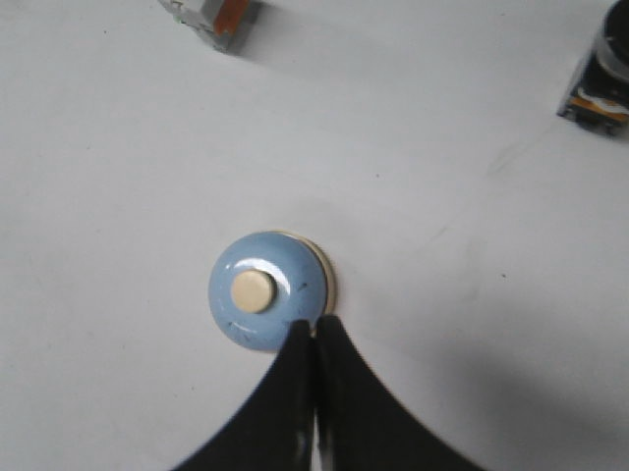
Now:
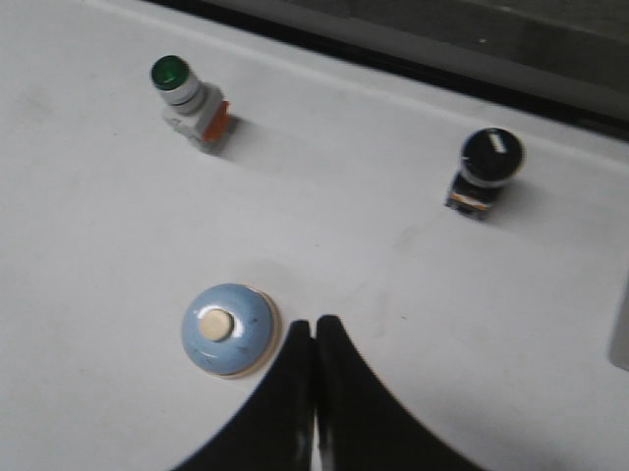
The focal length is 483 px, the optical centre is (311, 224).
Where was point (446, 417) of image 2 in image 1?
[560, 401]
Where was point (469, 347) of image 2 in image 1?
[592, 311]
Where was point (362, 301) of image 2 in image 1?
[443, 251]
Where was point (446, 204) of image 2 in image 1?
[561, 113]
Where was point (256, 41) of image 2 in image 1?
out of view
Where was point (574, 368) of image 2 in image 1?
out of view
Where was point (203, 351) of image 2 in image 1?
[239, 325]
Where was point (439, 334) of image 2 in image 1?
[551, 293]
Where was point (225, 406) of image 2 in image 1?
hidden
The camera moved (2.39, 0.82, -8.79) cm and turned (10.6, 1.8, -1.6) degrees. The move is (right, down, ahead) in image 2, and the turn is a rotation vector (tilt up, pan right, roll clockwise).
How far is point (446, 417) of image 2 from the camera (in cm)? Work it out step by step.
Same point in image 1: (560, 401)
Lens distortion: small
Without the rotation = (560, 401) rotated by (-10.6, -1.8, 1.6) degrees = (556, 515)
Shift in x = 556 - 446 = 110 px
Pixels from centre = 556 - 311 = 245 px
Depth = (focal length × move right - pixels from centre × move ahead) / shift = (483 × 2.39 - 245 × (-8.79)) / 110 = (1154.37 - (-2153.55)) / 110 = 3307.92 / 110 = 30.1 cm
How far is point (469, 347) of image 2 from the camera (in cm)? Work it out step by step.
Same point in image 1: (592, 311)
Lens distortion: small
Without the rotation = (592, 311) rotated by (-10.6, -1.8, 1.6) degrees = (583, 413)
Shift in x = 583 - 469 = 114 px
Pixels from centre = 583 - 311 = 272 px
Depth = (focal length × move right - pixels from centre × move ahead) / shift = (483 × 2.39 - 272 × (-8.79)) / 114 = (1154.37 - (-2390.88)) / 114 = 3545.25 / 114 = 31.1 cm
